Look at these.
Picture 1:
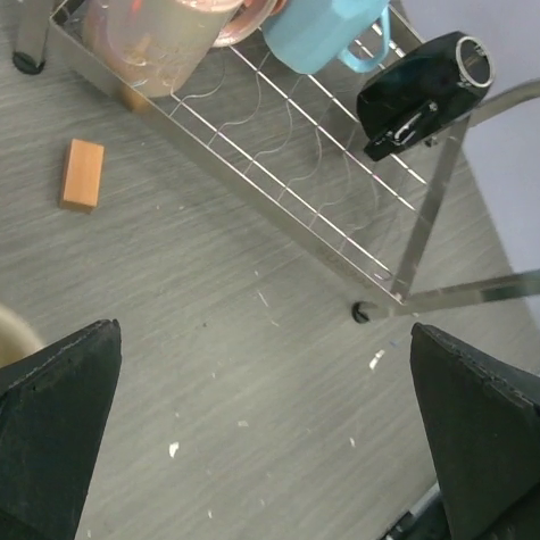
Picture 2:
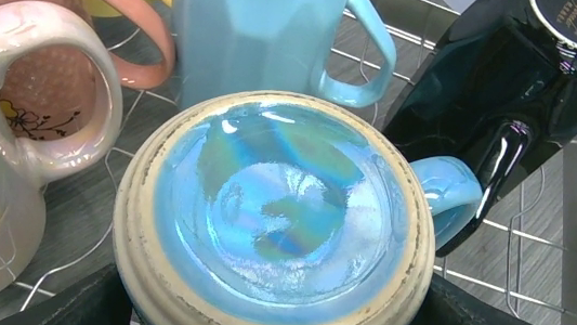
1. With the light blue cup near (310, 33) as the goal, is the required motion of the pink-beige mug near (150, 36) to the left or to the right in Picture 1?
right
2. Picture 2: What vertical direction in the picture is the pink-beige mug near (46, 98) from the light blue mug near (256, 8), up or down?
down
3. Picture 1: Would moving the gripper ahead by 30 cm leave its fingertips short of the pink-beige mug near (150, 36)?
no
